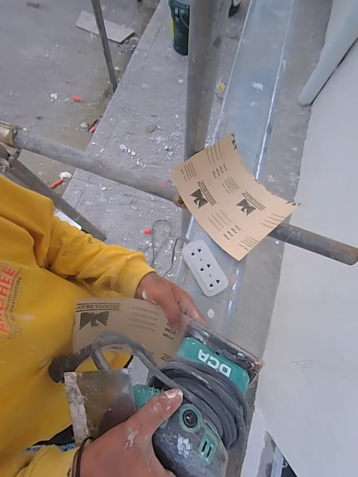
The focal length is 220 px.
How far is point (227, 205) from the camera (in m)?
0.468
